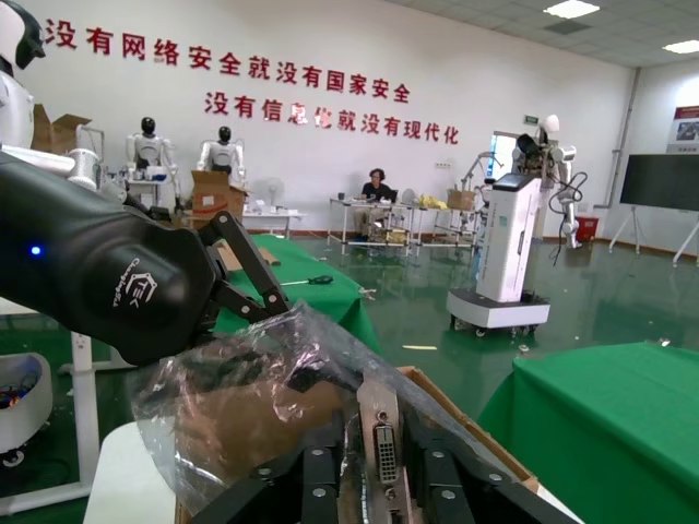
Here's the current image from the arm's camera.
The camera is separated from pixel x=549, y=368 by 104.2 cm.
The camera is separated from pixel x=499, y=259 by 312.7 cm.
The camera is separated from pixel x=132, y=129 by 510.5 cm.
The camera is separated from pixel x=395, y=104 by 623.3 cm.
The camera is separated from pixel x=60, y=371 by 222.3 cm.
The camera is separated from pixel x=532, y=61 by 673.0 cm.
